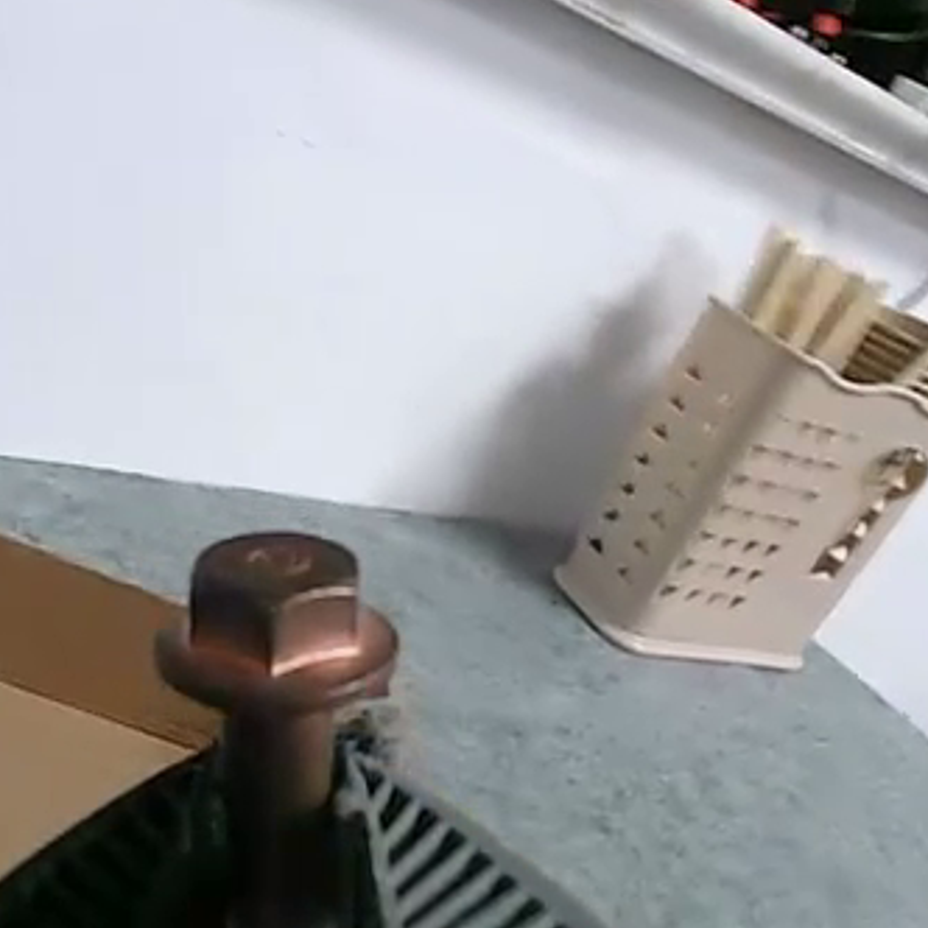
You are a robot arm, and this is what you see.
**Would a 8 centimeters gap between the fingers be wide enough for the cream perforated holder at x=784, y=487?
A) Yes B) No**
B) No

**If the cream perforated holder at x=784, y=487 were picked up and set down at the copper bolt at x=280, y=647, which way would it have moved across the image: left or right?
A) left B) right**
A) left

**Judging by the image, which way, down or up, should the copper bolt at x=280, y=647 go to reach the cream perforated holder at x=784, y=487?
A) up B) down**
A) up

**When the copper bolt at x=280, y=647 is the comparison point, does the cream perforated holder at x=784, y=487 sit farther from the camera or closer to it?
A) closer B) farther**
B) farther

